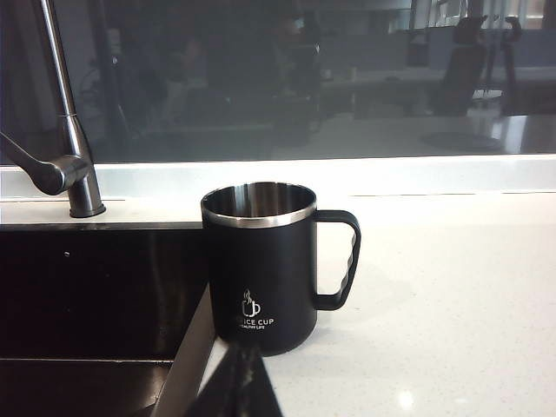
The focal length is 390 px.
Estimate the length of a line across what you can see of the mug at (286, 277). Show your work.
Physical size ≈ 12.6 cm
Edge pixels: (276, 183), (294, 347)
Size in pixels = √((294 - 276)² + (347 - 183)²) = 165 px
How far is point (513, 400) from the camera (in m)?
0.244
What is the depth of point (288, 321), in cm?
28.1
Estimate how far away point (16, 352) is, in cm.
56.5
